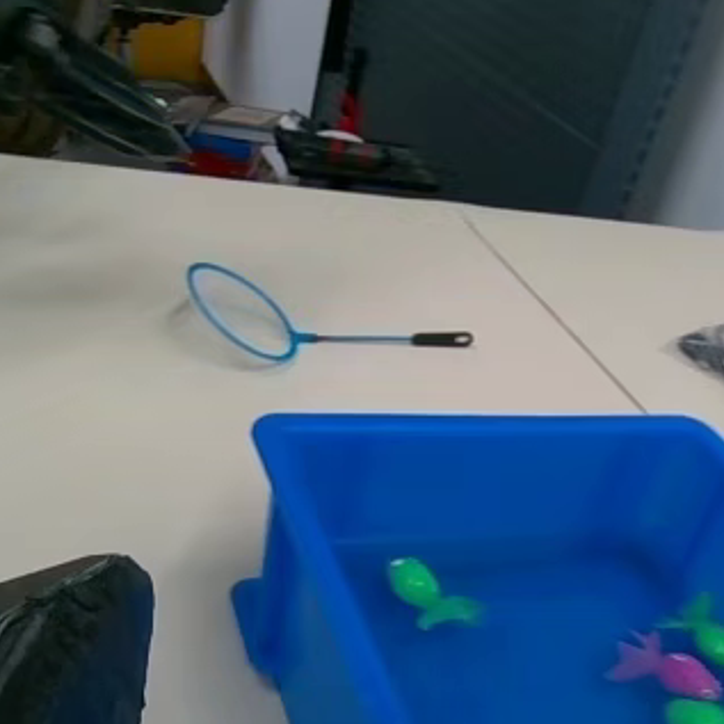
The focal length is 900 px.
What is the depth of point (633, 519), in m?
0.378
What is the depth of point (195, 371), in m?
0.466
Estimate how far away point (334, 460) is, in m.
0.304
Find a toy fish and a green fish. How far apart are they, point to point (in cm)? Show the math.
Toy fish: pixel (681, 674), depth ≈ 33.2 cm
Green fish: pixel (697, 720), depth ≈ 31.2 cm
Difference across the image ≈ 1.2 cm
Depth difference = 33.2 − 31.2 = 2.0 cm
Total distance = √(difference across the image² + depth difference²) = √(1.2² + 2.0²) = 2.3 cm
